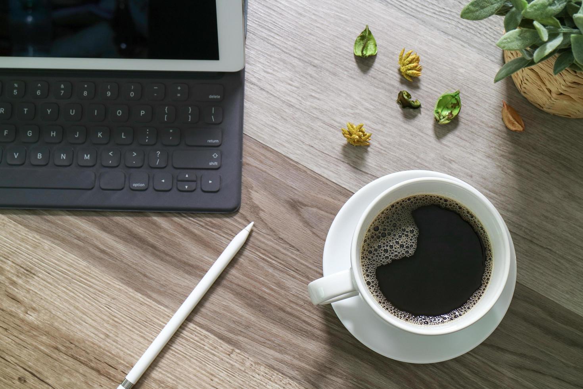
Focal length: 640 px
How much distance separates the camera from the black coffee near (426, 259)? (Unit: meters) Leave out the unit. 0.446
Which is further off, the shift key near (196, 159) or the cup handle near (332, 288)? shift key
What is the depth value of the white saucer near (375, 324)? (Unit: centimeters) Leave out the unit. 45.6
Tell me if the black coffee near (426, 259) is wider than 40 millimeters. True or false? True.
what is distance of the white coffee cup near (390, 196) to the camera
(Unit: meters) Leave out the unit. 0.423
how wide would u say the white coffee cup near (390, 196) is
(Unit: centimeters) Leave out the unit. 10.1
